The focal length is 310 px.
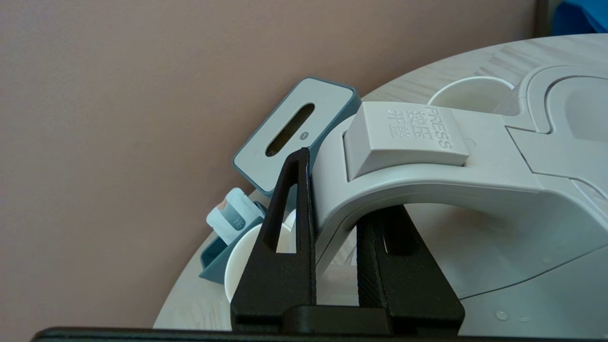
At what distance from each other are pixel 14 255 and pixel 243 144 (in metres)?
0.34

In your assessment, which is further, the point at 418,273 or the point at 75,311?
the point at 75,311

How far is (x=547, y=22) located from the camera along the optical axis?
59.0cm

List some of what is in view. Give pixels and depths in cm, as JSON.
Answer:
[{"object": "raised button", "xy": [403, 142], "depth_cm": 8.2}, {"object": "kettle", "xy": [474, 199], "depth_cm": 8.9}]

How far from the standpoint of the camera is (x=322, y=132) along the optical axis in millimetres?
376

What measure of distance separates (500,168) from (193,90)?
387 mm

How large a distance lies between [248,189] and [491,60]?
417 mm

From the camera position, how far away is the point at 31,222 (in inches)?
15.58

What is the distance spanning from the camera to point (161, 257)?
520mm

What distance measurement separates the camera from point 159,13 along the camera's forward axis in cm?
34.0

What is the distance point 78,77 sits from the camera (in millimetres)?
337

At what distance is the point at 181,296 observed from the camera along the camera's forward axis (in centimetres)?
48.6

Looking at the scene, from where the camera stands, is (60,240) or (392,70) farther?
(392,70)

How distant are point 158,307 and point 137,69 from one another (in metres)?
0.44

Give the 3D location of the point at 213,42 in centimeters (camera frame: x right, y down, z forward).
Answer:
(-11.2, -16.4, 38.1)

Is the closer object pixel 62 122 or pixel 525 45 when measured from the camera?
pixel 62 122

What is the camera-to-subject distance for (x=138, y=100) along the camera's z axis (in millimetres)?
378

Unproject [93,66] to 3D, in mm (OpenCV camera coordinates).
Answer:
(-233, -120, 339)
